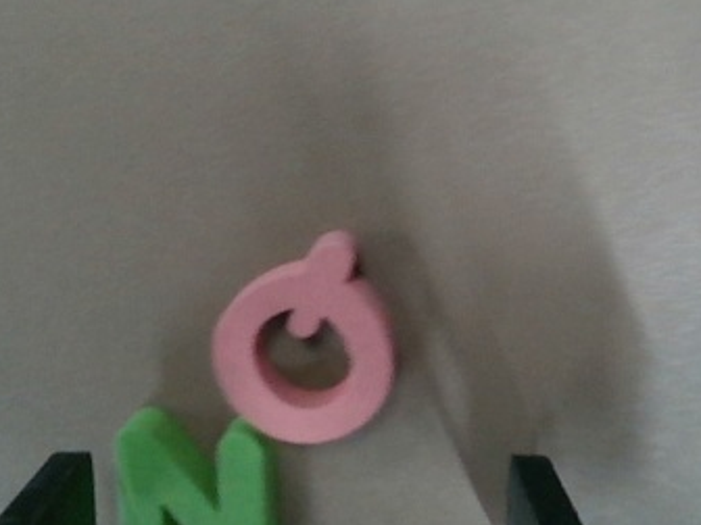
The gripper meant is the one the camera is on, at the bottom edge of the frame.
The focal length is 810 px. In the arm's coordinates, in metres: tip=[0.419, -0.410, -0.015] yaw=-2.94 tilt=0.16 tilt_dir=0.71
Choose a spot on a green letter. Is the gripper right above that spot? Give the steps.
Green letter: pixel (195, 490)
Spot straight below the gripper: (300, 510)
Offset right in the image ~ -0.018 m
Offset up in the image ~ 0.010 m
Image right, in the arm's axes = (cos(yaw), sin(yaw)) = (cos(-2.94), sin(-2.94)) = (-0.980, -0.200)
Image up, in the arm's axes = (-sin(yaw), cos(yaw)) = (0.200, -0.980)
Move = offset right * image right + offset up * image up = -0.018 * (-0.980, -0.200) + 0.010 * (0.200, -0.980) = (0.020, -0.006) m
Goal = tip + move = (0.419, -0.410) + (0.020, -0.006) = (0.439, -0.416) m
Distance to move = sqrt(0.020**2 + (-0.006)**2) = 0.021 m
Lined up (within 0.02 m)? 0.021 >= 0.02, so no
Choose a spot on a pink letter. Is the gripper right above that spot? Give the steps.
Pink letter: pixel (303, 353)
Spot straight below the gripper: (300, 510)
Offset right in the image ~ 0.002 m
Offset up in the image ~ 0.036 m
Image right, in the arm's axes = (cos(yaw), sin(yaw)) = (cos(-2.94), sin(-2.94)) = (-0.980, -0.200)
Image up, in the arm's axes = (-sin(yaw), cos(yaw)) = (0.200, -0.980)
Move = offset right * image right + offset up * image up = 0.002 * (-0.980, -0.200) + 0.036 * (0.200, -0.980) = (0.005, -0.036) m
Goal = tip + move = (0.419, -0.410) + (0.005, -0.036) = (0.424, -0.446) m
Distance to move = sqrt(0.005**2 + (-0.036)**2) = 0.036 m
Lined up (within 0.02 m)? 0.036 >= 0.02, so no
